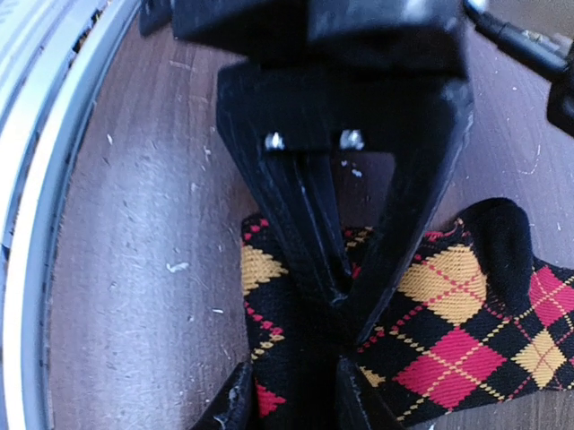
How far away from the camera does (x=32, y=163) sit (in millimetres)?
103

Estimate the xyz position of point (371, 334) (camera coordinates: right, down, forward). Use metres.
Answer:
(0.029, 0.044, 0.101)

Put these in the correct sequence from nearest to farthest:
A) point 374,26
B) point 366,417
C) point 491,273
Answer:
1. point 374,26
2. point 366,417
3. point 491,273

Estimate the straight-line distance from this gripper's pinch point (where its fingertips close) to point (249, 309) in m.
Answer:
0.028

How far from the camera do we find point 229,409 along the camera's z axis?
0.210ft

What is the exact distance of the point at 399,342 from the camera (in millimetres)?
101

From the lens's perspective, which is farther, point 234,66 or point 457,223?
point 457,223

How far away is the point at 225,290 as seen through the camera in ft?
0.346

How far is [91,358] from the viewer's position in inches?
3.40

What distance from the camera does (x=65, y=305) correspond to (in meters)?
0.090

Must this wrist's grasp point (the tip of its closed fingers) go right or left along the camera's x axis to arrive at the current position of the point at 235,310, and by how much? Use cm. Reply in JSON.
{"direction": "left", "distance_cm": 2.1}

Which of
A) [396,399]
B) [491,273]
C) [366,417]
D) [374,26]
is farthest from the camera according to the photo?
[491,273]

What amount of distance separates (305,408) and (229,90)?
9.9cm

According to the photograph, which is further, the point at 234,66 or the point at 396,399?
the point at 396,399

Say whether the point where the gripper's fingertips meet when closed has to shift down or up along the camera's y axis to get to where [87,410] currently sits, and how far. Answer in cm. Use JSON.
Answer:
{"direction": "down", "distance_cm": 1.9}

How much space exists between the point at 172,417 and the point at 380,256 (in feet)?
0.297

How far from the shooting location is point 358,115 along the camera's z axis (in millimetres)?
60

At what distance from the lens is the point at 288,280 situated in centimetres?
9.7

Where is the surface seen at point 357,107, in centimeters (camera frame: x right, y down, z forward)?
(1.4, -2.2, 5.9)

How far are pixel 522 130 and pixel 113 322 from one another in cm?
27.2

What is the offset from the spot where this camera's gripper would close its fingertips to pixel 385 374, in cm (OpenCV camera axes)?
(3.3, 0.5, 0.6)

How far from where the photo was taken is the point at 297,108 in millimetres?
67

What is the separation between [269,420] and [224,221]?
7.3cm

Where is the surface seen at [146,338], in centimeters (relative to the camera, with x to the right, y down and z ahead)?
(-5.1, 4.5, 9.4)

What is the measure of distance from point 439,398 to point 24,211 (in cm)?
18.9

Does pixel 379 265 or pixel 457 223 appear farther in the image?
pixel 457 223

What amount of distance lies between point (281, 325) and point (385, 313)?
0.039m
